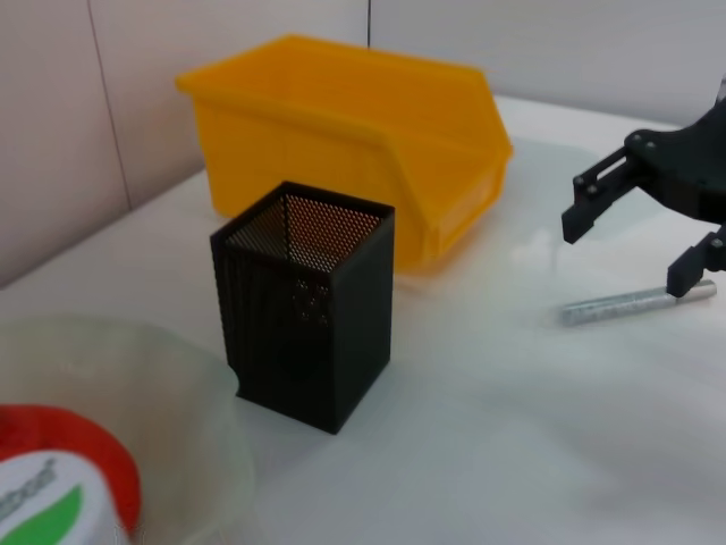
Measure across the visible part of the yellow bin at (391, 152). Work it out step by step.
Real size ≈ 23.8 cm
Edge pixels: (197, 124), (503, 181)
Size in the image = √((503 - 197)² + (181 - 124)²) = 311 px
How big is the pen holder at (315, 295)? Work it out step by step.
Real size ≈ 13.0 cm
Edge pixels: (296, 418), (304, 186)
Size in the image = √((304 - 296)² + (418 - 186)²) = 232 px
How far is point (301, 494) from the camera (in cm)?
34.8
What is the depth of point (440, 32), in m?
0.820
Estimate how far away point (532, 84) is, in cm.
80.3
